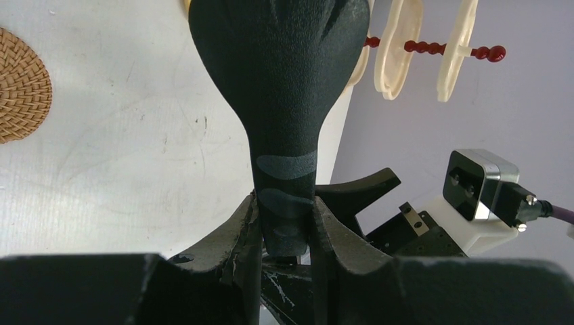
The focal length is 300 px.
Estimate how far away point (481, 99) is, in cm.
69.4
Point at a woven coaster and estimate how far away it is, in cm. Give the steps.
Position in the image: (24, 78)
Opposite edges: (26, 44), (26, 136)
Size in pixels = 136 - 44 = 92 px
Physical size ≈ 7.7 cm
Depth = focal length * physical size / size in pixels = 300 * 7.7 / 92 = 25.1 cm
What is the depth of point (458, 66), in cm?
56.3
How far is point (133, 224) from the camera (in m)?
0.368
